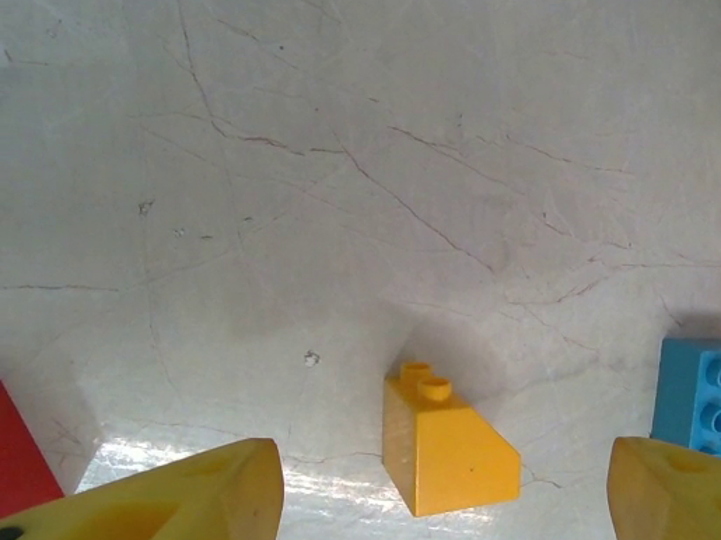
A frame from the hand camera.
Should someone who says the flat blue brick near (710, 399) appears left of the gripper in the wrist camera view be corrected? Yes.
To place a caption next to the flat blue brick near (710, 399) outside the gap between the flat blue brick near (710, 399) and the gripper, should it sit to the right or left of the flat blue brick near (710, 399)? Right.
